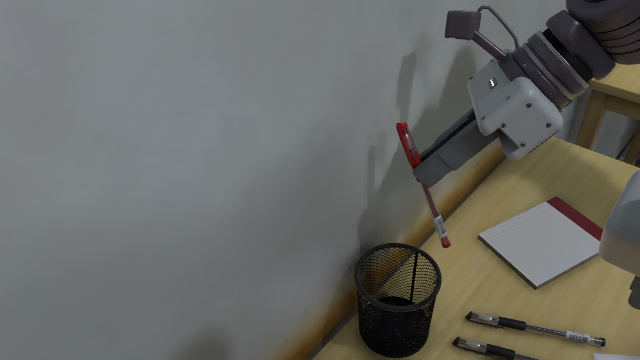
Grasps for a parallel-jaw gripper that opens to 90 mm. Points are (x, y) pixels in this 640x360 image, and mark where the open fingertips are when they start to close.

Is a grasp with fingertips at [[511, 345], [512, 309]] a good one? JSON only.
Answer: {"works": true}

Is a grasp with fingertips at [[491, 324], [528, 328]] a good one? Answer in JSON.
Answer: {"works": false, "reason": "too_narrow"}

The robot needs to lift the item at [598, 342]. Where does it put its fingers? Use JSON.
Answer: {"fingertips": [[521, 308], [521, 345]]}

